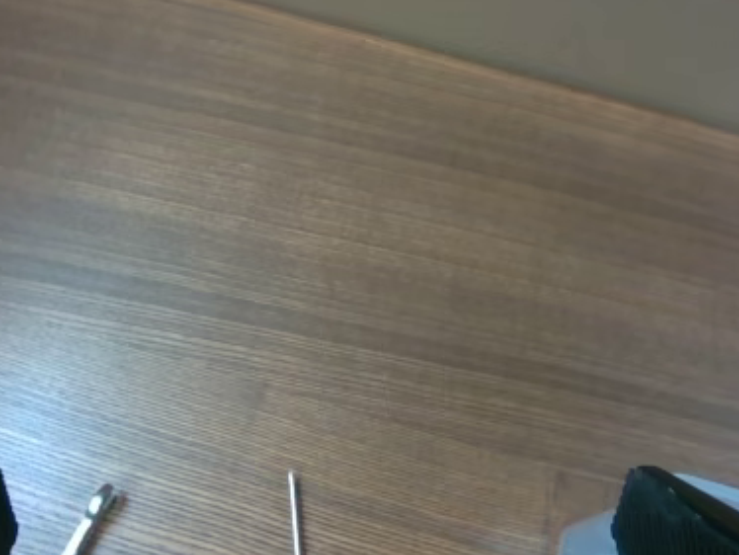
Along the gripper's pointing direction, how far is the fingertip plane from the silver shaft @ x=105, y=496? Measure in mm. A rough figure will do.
167mm
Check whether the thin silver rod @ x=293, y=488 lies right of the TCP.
No
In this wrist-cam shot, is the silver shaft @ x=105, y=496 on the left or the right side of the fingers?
Left
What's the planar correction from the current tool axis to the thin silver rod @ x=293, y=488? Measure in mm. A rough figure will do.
Left by 14mm / down by 175mm
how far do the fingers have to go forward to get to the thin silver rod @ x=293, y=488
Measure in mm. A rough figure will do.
178mm
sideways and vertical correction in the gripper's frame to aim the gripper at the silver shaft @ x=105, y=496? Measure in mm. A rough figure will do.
Left by 108mm / down by 171mm
